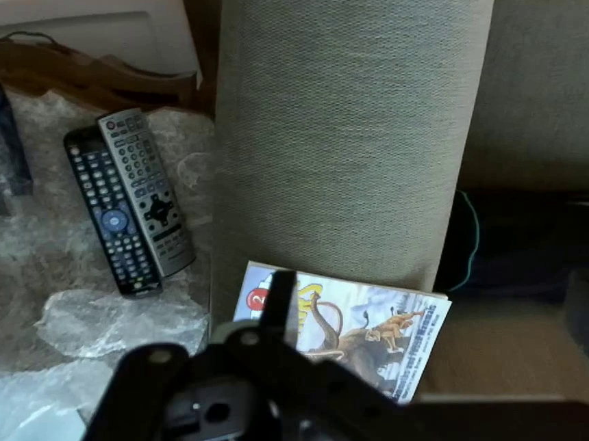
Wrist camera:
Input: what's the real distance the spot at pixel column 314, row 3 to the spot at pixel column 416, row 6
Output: 0.088 meters
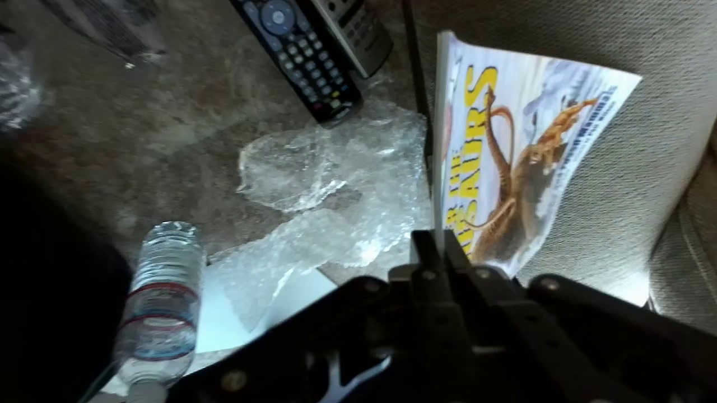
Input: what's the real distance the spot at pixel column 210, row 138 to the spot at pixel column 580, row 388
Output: 0.377 meters
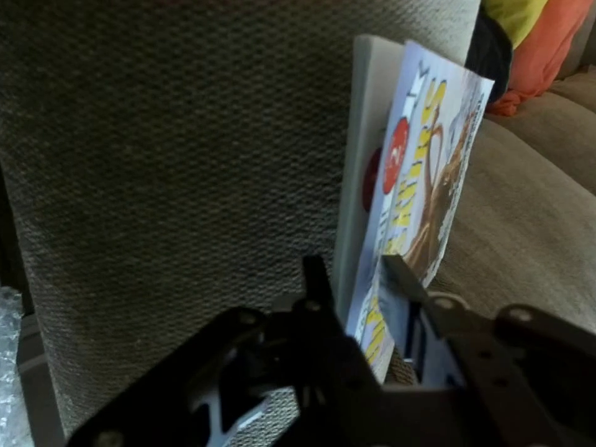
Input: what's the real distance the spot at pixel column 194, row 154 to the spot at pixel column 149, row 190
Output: 0.021 meters
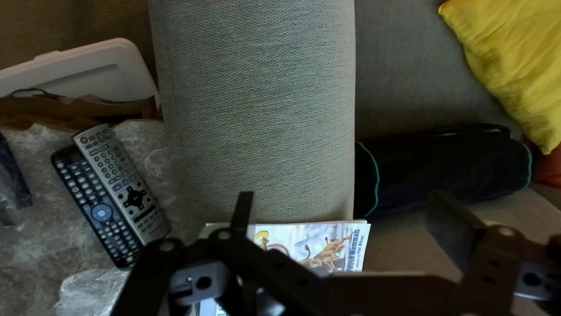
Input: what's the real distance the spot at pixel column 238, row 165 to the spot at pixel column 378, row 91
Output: 0.429 meters
